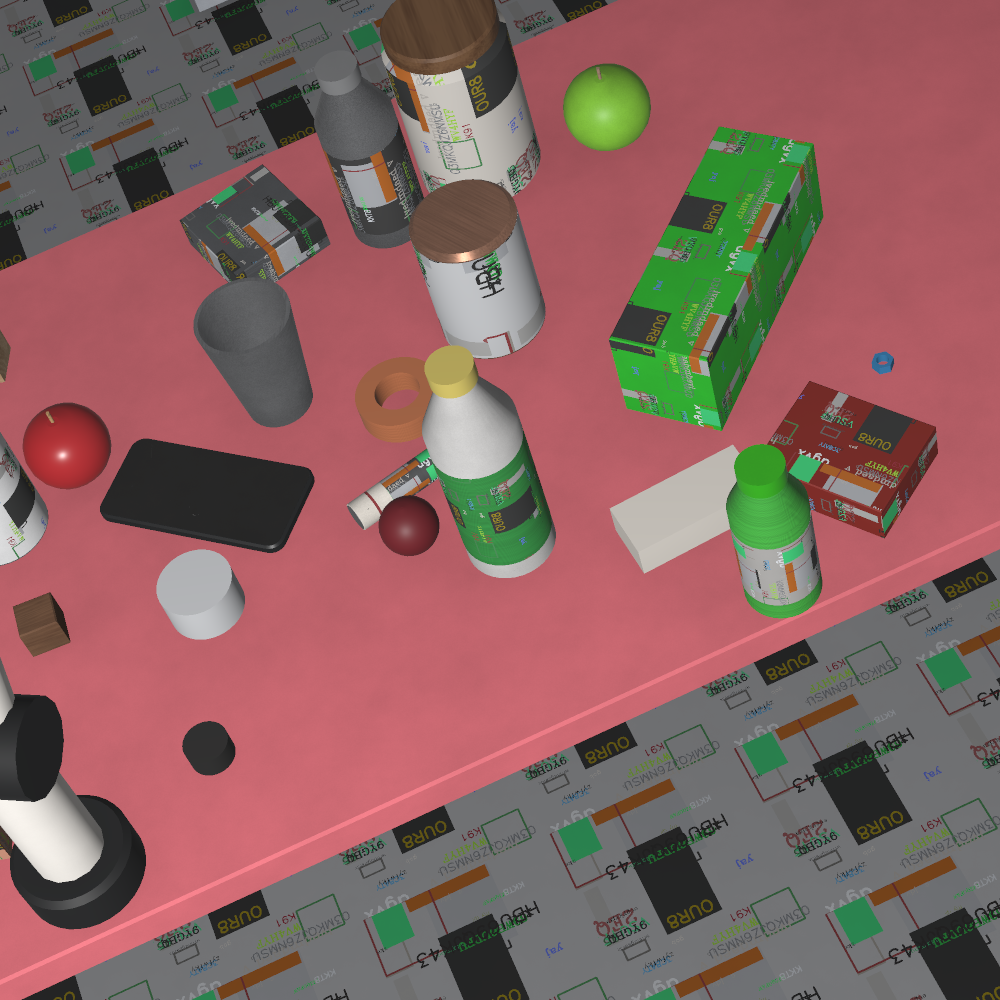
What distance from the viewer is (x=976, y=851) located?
2.088 meters

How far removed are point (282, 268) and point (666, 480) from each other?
14.48 inches

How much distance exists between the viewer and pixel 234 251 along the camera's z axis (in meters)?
1.669

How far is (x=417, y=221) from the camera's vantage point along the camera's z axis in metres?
1.535

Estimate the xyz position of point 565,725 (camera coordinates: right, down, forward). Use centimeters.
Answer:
(4.0, 13.9, 141.8)

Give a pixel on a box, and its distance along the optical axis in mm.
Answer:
(255,229), 1677 mm

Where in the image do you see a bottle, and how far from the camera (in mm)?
[773,534], 1355 mm

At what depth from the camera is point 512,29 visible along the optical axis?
2.848 meters

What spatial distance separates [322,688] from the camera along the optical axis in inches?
57.77

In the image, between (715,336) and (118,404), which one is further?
(118,404)

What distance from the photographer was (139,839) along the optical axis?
1415 mm

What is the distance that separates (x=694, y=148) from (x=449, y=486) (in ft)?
1.299

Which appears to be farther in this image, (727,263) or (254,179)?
(254,179)

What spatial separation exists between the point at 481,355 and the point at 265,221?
0.209 meters

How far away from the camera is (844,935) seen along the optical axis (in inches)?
81.40

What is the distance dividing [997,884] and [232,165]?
1.311 metres

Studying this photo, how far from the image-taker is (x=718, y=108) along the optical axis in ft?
5.553

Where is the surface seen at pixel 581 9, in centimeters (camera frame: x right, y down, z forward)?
(10.1, -60.6, 284.3)

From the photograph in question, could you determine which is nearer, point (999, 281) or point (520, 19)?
point (999, 281)
